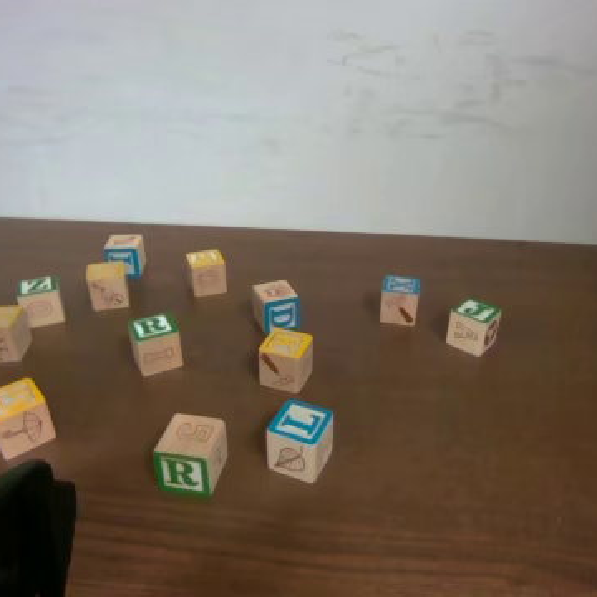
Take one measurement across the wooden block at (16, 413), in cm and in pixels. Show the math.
Actual size ~ 4.0 cm
Opposite edges: (6, 387), (30, 448)
Size in pixels = sqrt((30 - 6)**2 + (448 - 387)**2) = 66 px
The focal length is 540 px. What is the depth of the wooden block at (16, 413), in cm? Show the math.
Distance from the camera = focal length * actual size / size in pixels = 540 * 4.0 / 66 = 32.7 cm
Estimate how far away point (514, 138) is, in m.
0.565
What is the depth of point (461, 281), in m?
0.534
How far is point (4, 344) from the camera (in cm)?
39.1
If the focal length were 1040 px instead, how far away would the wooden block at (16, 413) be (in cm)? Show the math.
Distance from the camera = focal length * actual size / size in pixels = 1040 * 4.0 / 66 = 63.0 cm
